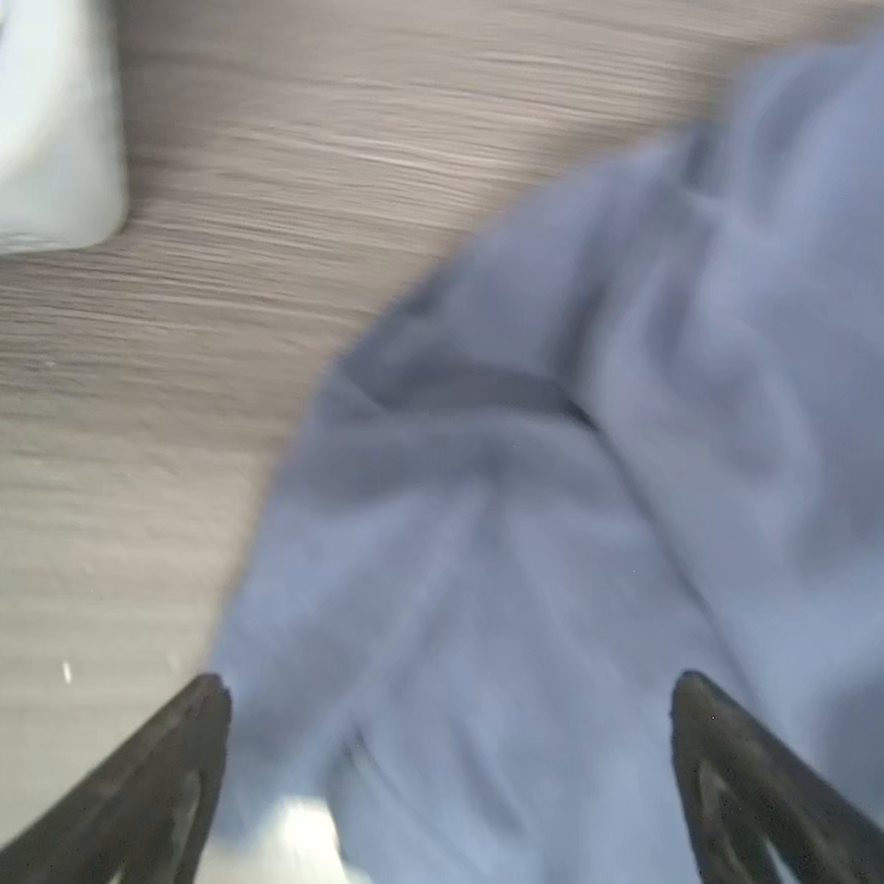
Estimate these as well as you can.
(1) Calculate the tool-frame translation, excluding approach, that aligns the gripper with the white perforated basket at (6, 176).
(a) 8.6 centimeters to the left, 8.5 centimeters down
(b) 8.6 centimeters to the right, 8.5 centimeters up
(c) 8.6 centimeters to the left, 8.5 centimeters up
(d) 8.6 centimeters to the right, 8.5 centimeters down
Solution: (c)
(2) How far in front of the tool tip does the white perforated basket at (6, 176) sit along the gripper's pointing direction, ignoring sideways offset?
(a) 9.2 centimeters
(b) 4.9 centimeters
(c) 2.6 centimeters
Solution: (b)
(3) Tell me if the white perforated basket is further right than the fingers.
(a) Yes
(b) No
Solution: (b)
